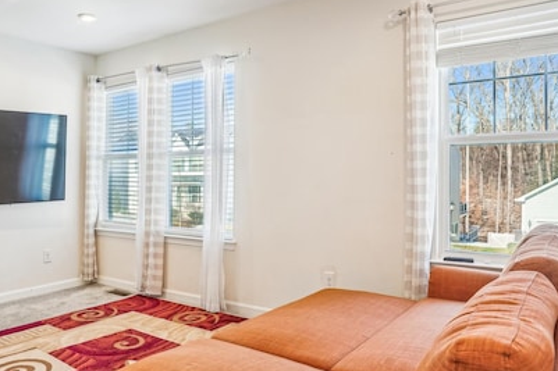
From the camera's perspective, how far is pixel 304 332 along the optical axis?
2094mm

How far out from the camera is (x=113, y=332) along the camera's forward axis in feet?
10.8

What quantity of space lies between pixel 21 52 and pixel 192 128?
6.05ft

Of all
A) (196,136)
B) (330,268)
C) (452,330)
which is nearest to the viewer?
(452,330)

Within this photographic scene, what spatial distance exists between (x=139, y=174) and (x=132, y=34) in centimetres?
133

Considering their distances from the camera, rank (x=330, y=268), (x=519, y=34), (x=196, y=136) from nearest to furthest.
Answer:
(x=519, y=34) → (x=330, y=268) → (x=196, y=136)

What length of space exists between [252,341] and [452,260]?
5.16 ft

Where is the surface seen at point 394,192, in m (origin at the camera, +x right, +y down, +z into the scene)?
(0.76, 0.05, 3.13)

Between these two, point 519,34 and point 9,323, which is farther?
point 9,323

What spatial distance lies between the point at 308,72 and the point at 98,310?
105 inches

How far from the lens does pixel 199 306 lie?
13.2ft

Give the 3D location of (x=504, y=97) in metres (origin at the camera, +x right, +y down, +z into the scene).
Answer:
(1.36, -0.53, 2.92)

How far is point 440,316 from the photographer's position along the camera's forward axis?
7.70 ft

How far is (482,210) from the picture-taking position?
299cm

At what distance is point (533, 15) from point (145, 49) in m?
3.30

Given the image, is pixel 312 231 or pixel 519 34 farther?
pixel 312 231

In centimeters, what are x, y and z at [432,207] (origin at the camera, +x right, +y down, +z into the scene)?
(95, 14, 297)

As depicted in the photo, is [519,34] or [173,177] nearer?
[519,34]

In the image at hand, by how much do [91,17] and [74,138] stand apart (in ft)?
4.88

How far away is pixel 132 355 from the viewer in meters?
2.90

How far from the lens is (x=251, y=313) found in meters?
3.79

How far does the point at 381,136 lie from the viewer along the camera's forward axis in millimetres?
3169

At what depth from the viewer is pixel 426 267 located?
295 cm
